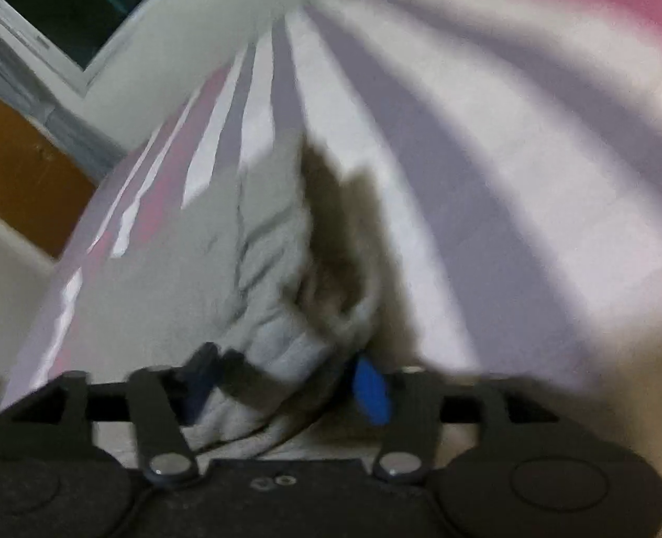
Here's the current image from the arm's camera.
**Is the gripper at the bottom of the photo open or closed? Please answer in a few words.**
The gripper is open.

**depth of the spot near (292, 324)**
roughly 13.2 centimetres

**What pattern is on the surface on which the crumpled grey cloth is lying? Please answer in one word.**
Stripes

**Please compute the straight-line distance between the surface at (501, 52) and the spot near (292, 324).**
roughly 27.5 centimetres

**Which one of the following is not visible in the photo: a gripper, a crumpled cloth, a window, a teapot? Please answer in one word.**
Teapot

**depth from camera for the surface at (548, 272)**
roughly 15.1 centimetres

